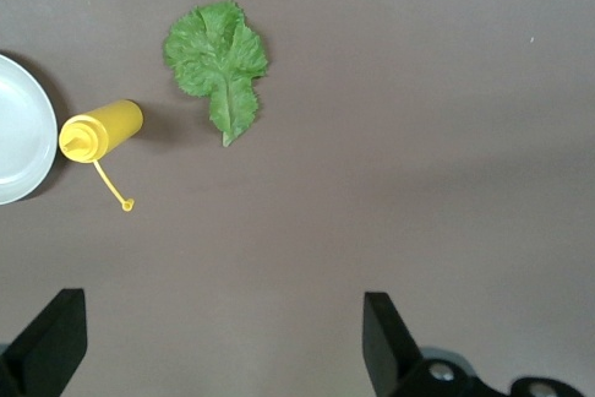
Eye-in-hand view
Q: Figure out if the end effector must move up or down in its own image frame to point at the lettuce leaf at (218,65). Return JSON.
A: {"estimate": "up"}
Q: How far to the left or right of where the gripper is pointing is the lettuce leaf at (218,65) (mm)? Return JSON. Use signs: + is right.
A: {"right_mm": -35}
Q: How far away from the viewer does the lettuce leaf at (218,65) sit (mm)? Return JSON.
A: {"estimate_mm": 572}
